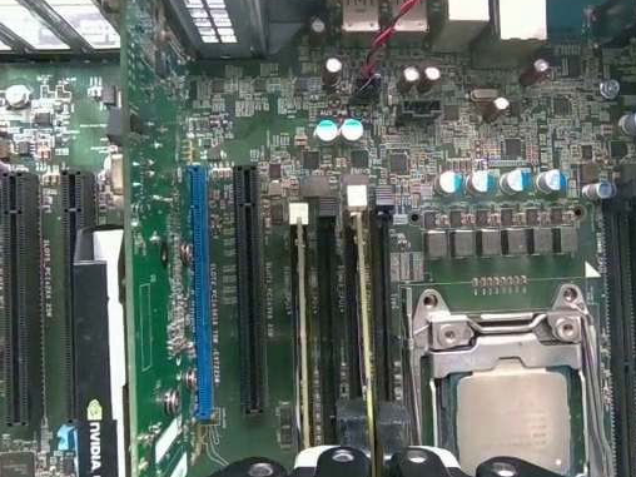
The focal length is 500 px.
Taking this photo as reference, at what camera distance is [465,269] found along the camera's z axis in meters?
0.19

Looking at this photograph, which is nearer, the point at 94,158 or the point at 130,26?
the point at 130,26

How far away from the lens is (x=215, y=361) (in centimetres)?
18.7

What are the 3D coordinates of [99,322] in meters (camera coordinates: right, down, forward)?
(-0.051, 0.020, 0.117)

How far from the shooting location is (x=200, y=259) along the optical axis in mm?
180

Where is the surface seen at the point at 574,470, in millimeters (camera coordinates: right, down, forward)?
(98, 89, 185)

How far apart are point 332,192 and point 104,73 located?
9.7cm

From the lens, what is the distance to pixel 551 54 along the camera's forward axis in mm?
193

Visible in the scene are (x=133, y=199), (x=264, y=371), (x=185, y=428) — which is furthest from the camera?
(x=264, y=371)

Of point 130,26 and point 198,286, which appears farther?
point 198,286

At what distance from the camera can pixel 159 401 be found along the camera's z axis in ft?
0.44

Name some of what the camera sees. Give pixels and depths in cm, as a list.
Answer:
- processor socket (510, 406): 18.3 cm
- black card (97, 363): 11.7 cm
- white slot latch (356, 193): 17.1 cm

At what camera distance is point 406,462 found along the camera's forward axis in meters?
0.12

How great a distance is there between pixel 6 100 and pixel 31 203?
0.04 m

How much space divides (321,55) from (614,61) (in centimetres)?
11.9

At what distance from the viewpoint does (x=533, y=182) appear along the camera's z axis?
0.628 feet

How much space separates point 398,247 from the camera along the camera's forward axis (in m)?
0.19

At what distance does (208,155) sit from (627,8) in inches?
6.48
